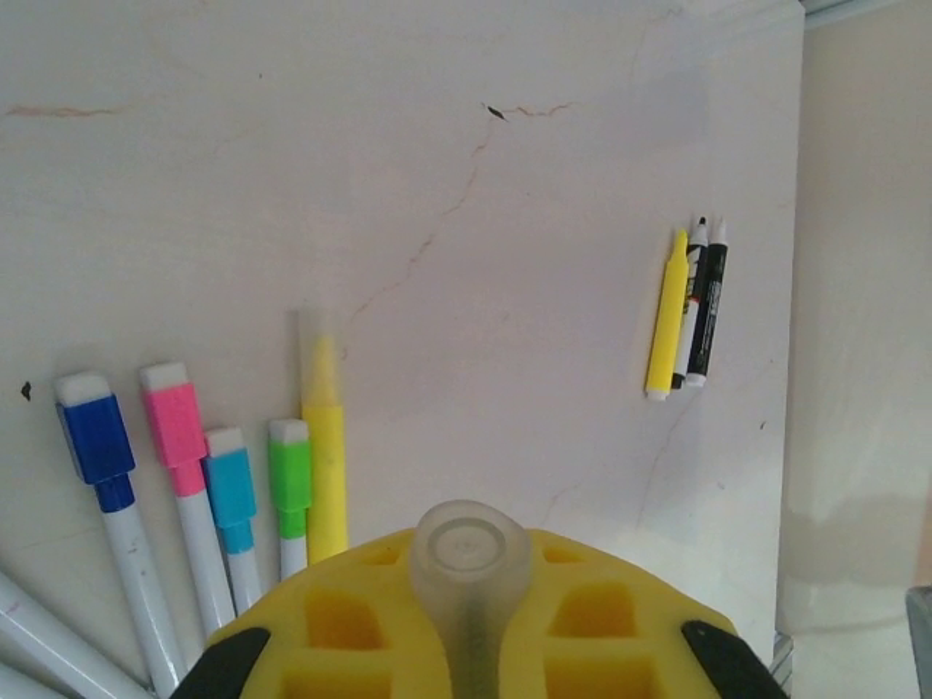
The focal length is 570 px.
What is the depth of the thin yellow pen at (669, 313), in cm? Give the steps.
True size ≈ 12.2 cm
Edges: (656, 398), (682, 229)
Size in pixels = √((682 - 656)² + (398 - 229)²) = 171 px
Depth = focal length × true size / size in pixels = 570 × 12.2 / 171 = 40.7 cm
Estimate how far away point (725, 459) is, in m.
0.50
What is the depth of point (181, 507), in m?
0.18
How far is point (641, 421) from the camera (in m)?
0.39
